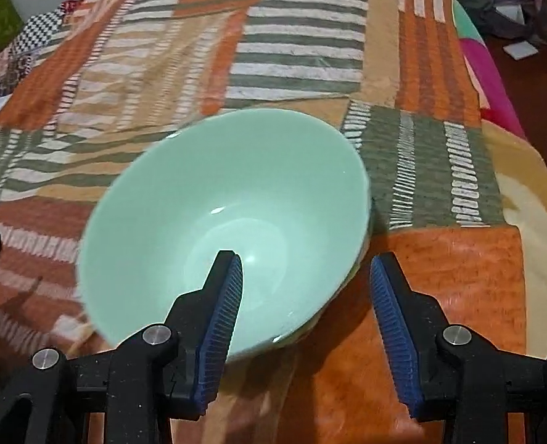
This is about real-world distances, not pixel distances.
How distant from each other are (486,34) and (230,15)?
119.3cm

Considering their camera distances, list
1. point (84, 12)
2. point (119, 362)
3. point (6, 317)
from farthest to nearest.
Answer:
point (84, 12) → point (6, 317) → point (119, 362)

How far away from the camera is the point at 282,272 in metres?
0.20

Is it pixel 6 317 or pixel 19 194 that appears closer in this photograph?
pixel 6 317

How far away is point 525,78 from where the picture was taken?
1.00 meters

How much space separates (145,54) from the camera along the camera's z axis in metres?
0.38

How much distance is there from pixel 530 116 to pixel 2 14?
217.1 cm

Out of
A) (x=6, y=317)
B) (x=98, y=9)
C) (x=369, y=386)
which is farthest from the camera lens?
(x=98, y=9)

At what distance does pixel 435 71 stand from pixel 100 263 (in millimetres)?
314

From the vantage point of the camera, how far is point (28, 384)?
0.06m

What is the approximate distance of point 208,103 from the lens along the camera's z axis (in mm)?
340

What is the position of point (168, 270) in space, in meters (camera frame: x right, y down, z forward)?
(-0.061, 0.029, 0.214)

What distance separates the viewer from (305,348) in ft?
0.53

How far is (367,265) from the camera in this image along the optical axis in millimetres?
173

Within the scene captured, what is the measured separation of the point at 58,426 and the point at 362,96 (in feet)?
1.01

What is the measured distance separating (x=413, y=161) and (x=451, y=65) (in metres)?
0.17

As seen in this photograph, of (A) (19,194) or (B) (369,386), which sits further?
(A) (19,194)

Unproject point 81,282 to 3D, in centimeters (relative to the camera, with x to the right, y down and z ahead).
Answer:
(-9.4, 3.2, 16.8)

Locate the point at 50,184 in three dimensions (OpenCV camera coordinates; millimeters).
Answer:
(-189, -26, 282)

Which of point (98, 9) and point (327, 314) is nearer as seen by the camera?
point (327, 314)

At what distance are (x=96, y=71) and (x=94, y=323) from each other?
1.138 ft

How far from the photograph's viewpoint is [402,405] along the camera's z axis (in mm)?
127

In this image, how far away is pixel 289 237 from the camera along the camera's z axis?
0.21 metres
